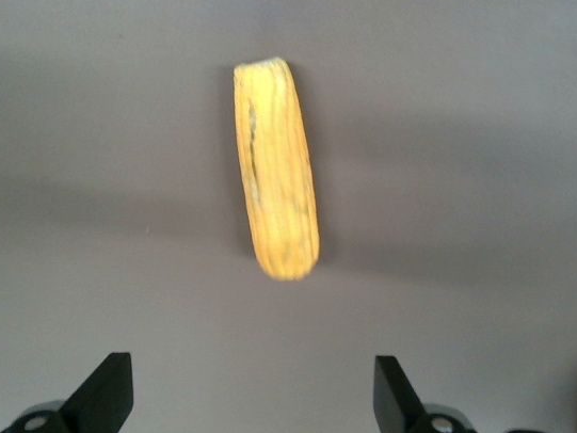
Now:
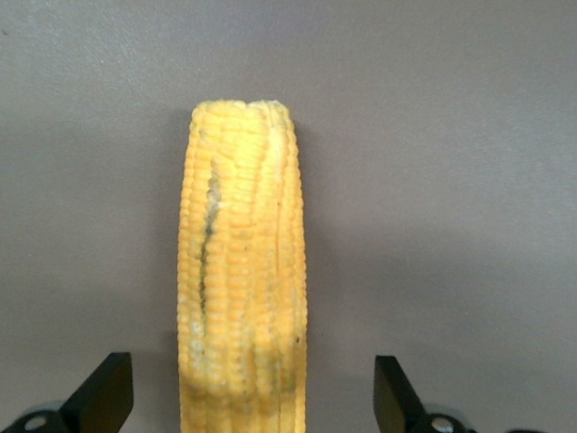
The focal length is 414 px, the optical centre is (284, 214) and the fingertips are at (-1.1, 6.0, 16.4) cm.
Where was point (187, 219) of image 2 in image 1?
[240, 131]
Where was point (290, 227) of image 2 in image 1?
[295, 129]
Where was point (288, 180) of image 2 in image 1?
[290, 103]
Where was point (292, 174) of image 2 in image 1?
[292, 99]
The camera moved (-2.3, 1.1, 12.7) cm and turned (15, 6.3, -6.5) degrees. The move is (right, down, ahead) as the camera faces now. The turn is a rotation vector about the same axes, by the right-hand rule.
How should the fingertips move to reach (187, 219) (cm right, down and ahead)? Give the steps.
Match in image 1: (240, 131)
Lens distortion: small
Without the rotation = (240, 131) rotated by (-15, -6.3, 6.5) degrees = (198, 233)
Shift in y = 233 − 219 = 14 px
Pixels from centre = 233 − 214 = 19 px
Depth = (focal length × move down − pixels from centre × move ahead) / shift = (414 × 1.1 − 19 × 12.7) / 14 = (455.4 − 241.3) / 14 = 214.1 / 14 = 15.3 cm
Right of the camera = (x − centre x) × depth / focal length = (187 − 284) × 15.3 / 414 = -3.6 cm
Down from the camera = (y − centre y) × depth / focal length = (219 − 214) × 15.3 / 414 = 0.2 cm
From the fingertips = (right, down, depth) − fingertips = (-3.6, 0.2, 15.3) − (-1.1, 6.0, 16.4) = (-2.5, -5.8, -1.1) cm
If I closed now, would that point be between the fingertips? no
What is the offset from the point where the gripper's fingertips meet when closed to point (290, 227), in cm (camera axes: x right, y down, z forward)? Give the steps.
Match in image 1: (295, 129)
Lens distortion: small
Without the rotation = (295, 129) rotated by (-15, -6.3, 6.5) degrees = (253, 238)
Shift in x = 253 − 290 = -37 px
Pixels from centre = 253 − 284 = -31 px
Depth = (focal length × move right − pixels from centre × move ahead) / shift = (414 × (-2.3) − (-31) × 12.7) / (-37) = (-952.2 − (-393.7)) / (-37) = -558.5 / (-37) = 15.1 cm
Right of the camera = (x − centre x) × depth / focal length = (290 − 284) × 15.1 / 414 = 0.2 cm
Down from the camera = (y − centre y) × depth / focal length = (227 − 214) × 15.1 / 414 = 0.5 cm
From the fingertips = (right, down, depth) − fingertips = (0.2, 0.5, 15.1) − (-1.1, 6.0, 16.4) = (1.3, -5.5, -1.3) cm
If I closed now, would that point be between the fingertips? no
